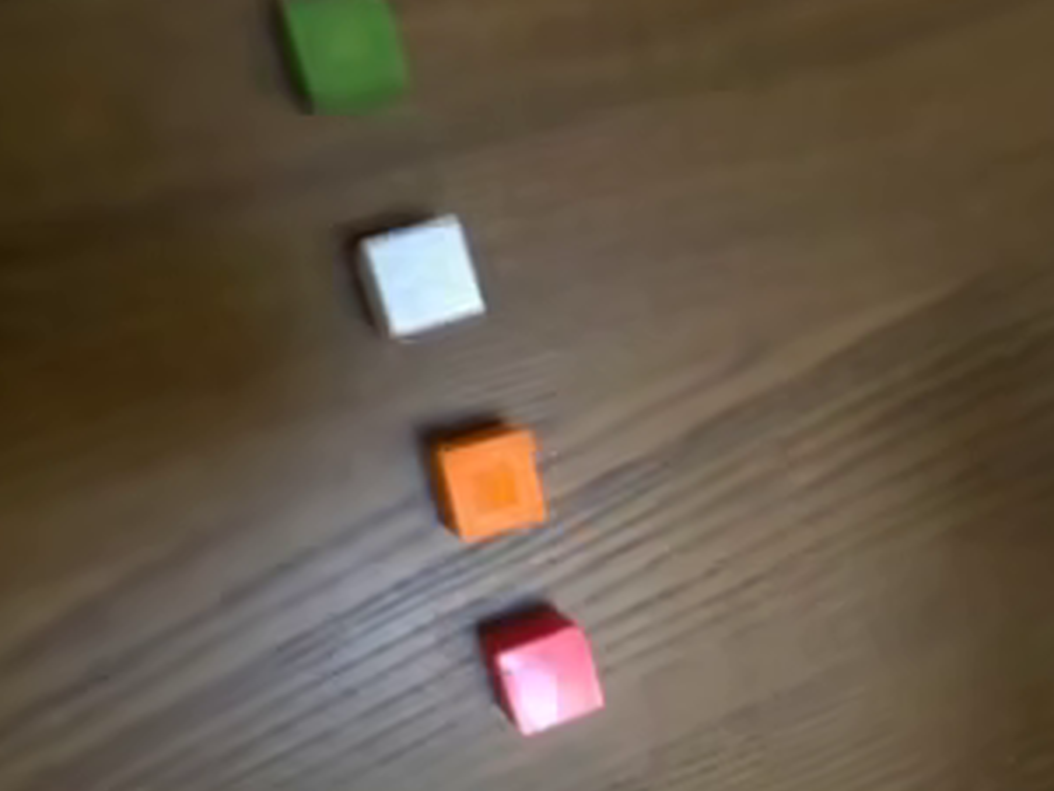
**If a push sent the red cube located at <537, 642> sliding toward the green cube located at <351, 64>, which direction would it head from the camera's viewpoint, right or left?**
Left

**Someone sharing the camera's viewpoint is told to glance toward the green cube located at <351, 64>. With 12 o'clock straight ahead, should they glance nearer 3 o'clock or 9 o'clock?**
9 o'clock

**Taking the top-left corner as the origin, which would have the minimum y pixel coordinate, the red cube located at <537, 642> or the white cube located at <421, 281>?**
The white cube

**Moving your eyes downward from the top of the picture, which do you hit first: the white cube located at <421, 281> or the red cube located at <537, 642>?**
The white cube

